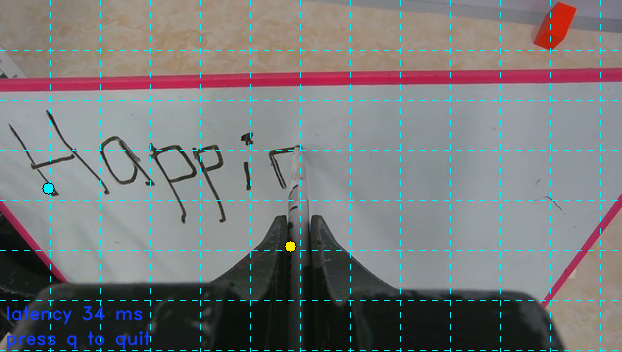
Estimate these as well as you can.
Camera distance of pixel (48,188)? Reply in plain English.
Estimated at 20.6cm.
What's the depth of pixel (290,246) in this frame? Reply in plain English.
About 10.1cm.
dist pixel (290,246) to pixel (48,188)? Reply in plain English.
Somewhere around 19.7cm.
